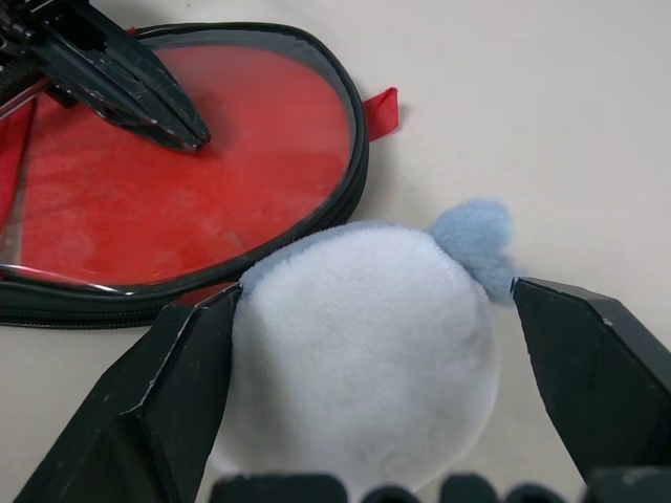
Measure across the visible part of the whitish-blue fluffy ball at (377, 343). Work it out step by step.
Physical size ≈ 6.1 cm
Opposite edges: (234, 318), (498, 364)
Size in the image = √((498 - 234)² + (364 - 318)²) = 268 px
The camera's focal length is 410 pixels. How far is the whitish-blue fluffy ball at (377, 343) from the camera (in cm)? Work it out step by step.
Distance from the camera = focal length · physical size / size in the image = 410 · 6.1 / 268 = 9.3 cm
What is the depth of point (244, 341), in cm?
9.0
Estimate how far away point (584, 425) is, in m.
0.073
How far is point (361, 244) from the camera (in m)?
0.097
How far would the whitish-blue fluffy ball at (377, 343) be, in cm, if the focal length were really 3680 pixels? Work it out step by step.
Distance from the camera = focal length · physical size / size in the image = 3680 · 6.1 / 268 = 83.8 cm
